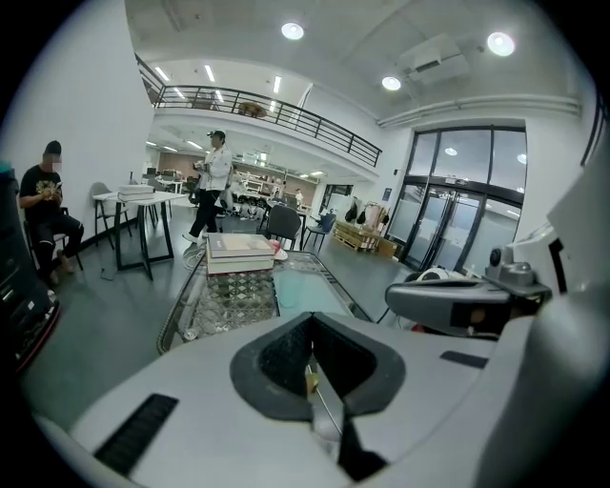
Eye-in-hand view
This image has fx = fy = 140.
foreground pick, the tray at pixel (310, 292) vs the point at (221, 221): the tray at pixel (310, 292)
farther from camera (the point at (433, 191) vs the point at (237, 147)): the point at (237, 147)
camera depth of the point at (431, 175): 324 cm
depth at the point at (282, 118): 359 cm
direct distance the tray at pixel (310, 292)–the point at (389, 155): 593 cm
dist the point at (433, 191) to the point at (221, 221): 566 cm
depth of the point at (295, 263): 75 cm
